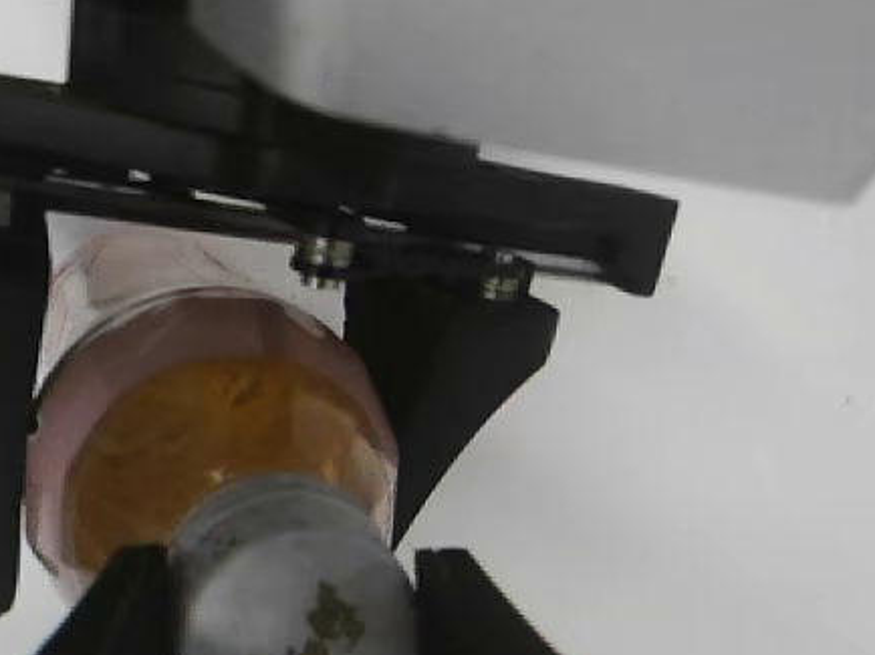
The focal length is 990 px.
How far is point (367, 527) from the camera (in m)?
0.11
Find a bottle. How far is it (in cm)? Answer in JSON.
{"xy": [212, 428], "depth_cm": 13.5}
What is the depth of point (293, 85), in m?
0.08
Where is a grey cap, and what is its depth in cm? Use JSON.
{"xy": [297, 621], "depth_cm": 10.6}
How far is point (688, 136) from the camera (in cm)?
8.6
